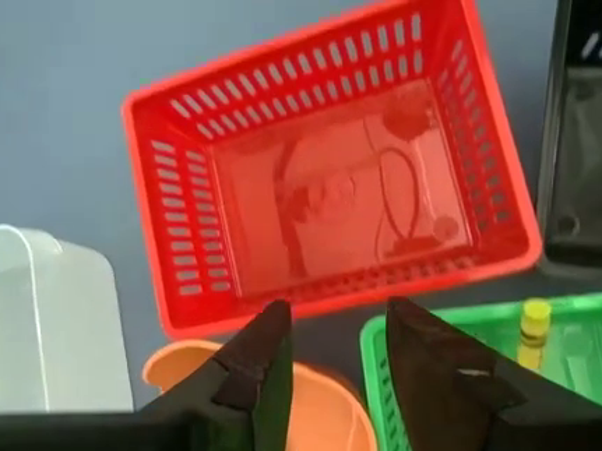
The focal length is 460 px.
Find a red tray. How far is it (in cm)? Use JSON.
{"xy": [331, 183], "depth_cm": 23.2}
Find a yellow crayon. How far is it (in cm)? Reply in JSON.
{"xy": [532, 331], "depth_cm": 15.0}
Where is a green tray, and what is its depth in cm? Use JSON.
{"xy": [576, 365], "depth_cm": 20.0}
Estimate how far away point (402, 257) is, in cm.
22.0
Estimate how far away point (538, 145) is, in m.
0.209
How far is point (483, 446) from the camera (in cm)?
6.2
